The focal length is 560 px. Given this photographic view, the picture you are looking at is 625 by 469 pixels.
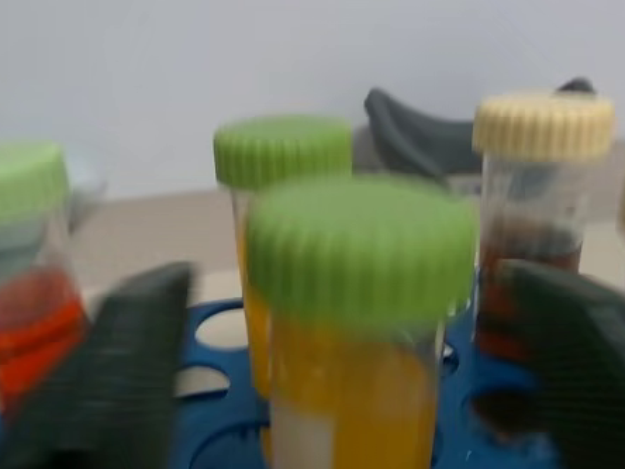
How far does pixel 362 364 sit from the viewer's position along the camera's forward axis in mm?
81

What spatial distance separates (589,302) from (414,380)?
30 mm

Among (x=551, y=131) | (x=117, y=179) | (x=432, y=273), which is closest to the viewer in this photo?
(x=432, y=273)

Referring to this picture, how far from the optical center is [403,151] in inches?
17.27

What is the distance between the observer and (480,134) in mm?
154

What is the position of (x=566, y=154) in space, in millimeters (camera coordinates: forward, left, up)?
(141, -63, 20)

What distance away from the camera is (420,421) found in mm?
91

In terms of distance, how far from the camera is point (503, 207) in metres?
0.15

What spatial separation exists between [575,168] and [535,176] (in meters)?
0.01

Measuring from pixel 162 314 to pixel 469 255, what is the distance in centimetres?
4.6

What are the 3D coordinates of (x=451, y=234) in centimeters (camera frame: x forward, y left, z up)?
(7.5, -1.8, 0.0)

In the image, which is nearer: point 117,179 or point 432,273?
point 432,273

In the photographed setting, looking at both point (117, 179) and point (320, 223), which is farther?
point (117, 179)

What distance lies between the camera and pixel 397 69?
510 mm

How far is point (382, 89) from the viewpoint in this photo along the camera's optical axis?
1.599ft

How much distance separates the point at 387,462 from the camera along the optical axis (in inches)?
3.53

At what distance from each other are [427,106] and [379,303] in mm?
483

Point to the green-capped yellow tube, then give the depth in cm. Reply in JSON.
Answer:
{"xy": [359, 357], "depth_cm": 8.0}
